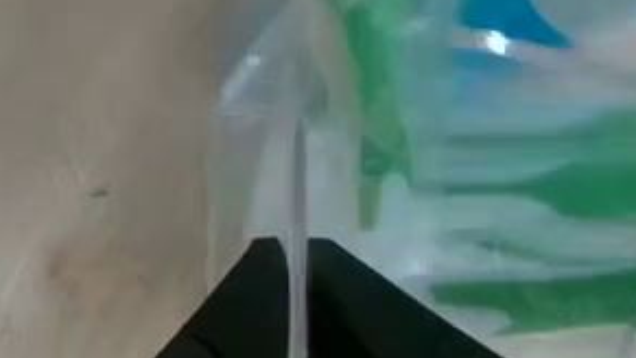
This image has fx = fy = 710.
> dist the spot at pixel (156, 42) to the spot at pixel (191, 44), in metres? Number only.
0.009
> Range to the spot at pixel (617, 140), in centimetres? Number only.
21.4
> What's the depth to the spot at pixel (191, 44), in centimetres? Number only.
17.8
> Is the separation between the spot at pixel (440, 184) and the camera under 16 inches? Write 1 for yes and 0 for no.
1
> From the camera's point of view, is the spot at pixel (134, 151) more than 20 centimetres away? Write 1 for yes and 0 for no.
0
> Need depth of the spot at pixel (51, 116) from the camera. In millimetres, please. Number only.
164
